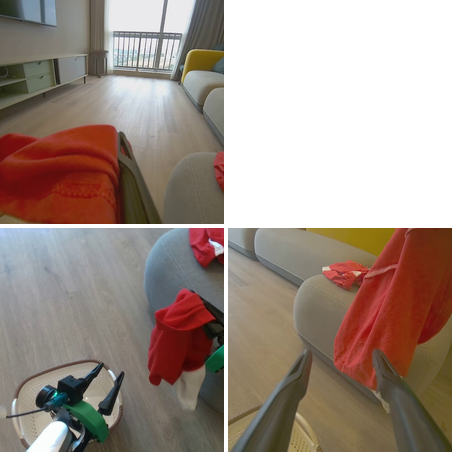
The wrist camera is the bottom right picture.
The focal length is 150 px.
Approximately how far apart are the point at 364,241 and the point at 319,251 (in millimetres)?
557

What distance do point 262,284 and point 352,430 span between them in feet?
4.00

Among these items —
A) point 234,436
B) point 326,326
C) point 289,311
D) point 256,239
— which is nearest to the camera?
point 234,436

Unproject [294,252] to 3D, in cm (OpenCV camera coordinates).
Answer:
(-33.6, -64.6, 109.5)

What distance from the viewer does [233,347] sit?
0.69 m

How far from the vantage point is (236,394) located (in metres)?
0.54

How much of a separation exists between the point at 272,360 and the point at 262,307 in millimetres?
460

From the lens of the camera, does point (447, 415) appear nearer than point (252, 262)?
Yes

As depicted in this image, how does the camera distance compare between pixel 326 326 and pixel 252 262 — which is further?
pixel 252 262

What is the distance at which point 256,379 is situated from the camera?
60.3 centimetres

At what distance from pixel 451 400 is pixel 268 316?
1076mm

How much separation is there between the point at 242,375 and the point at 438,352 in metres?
0.69

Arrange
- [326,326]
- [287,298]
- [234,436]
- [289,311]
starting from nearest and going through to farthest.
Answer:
[234,436] < [326,326] < [289,311] < [287,298]

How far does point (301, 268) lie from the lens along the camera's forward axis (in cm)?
111.4

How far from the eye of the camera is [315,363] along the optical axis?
0.71 meters

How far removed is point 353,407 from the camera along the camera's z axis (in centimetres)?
59.0

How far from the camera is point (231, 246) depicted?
1684 millimetres

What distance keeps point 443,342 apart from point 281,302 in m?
0.98

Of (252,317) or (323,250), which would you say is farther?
(323,250)

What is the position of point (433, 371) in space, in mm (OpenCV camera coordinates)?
(269, 90, 425)

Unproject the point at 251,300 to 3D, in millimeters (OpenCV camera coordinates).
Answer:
(-588, -261, 1007)

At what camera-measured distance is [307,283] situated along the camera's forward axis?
0.56 metres

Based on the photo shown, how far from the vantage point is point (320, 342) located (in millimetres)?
595
